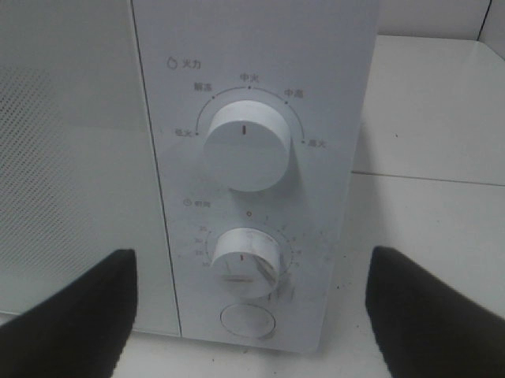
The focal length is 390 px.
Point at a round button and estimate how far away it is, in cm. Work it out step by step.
Location: (247, 320)
Endpoints: (220, 317), (275, 323)
Size in pixels = √((275 − 220)² + (323 − 317)²) = 55 px
Real size ≈ 3.5 cm
Distance = focal length × real size / size in pixels = 390 × 3.5 / 55 = 24.8 cm
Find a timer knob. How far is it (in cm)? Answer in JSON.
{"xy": [247, 264], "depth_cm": 20.0}
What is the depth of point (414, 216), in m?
0.419
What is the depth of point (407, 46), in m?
0.897
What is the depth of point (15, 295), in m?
0.273
